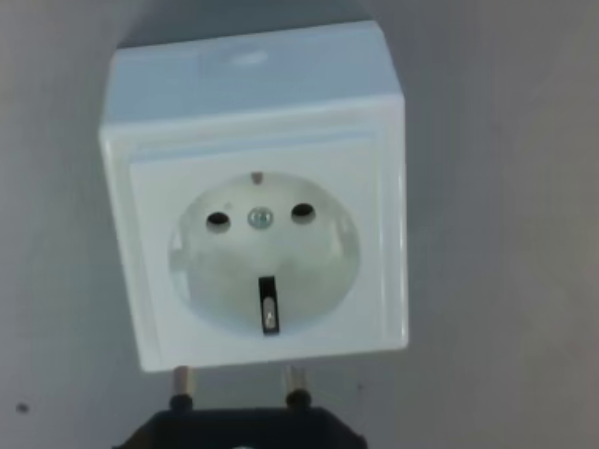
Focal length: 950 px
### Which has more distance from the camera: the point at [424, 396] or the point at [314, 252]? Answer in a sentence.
It's the point at [424, 396].

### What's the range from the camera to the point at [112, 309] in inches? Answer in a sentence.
It's about 10.3 inches away.

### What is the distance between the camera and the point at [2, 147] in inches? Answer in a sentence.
I'd estimate 9.3 inches.

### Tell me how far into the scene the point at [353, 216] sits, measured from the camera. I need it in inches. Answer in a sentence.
It's roughly 7.7 inches from the lens.

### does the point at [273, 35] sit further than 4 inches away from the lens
yes

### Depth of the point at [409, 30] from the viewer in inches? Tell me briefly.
Somewhere near 9.1 inches.

